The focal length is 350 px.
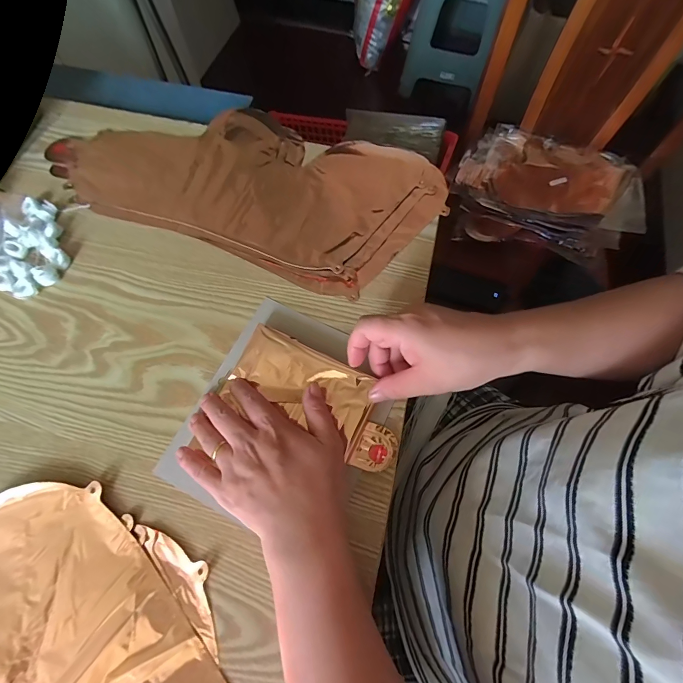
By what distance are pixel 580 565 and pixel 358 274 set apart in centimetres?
29.0

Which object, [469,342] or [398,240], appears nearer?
[469,342]

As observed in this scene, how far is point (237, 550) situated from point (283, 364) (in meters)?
0.159

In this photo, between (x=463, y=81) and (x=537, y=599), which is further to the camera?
(x=463, y=81)

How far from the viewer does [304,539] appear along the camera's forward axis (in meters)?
0.230

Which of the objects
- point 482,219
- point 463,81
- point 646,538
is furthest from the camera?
point 463,81

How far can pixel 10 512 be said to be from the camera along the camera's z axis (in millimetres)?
295

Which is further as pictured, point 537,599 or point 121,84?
point 121,84

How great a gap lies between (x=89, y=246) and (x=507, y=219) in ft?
2.285

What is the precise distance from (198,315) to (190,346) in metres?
0.035

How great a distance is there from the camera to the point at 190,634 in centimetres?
26.8

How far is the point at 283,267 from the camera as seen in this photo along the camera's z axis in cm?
38.6

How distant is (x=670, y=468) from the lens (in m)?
0.183

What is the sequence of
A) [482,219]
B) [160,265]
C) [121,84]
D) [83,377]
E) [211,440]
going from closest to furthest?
[211,440], [83,377], [160,265], [121,84], [482,219]

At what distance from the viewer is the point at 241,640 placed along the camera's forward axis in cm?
26.8

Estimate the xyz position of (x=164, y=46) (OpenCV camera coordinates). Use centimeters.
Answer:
(-49.4, -82.4, 98.4)

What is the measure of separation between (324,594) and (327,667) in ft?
0.109

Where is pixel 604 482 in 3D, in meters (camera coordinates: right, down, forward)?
(0.155, 0.083, 0.208)

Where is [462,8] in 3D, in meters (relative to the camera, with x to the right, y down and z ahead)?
(0.564, -1.559, 1.650)

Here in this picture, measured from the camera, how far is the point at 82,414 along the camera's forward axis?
0.332 meters

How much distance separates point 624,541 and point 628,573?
16 millimetres

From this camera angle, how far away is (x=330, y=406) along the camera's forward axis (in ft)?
1.036

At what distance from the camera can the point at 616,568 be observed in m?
0.182
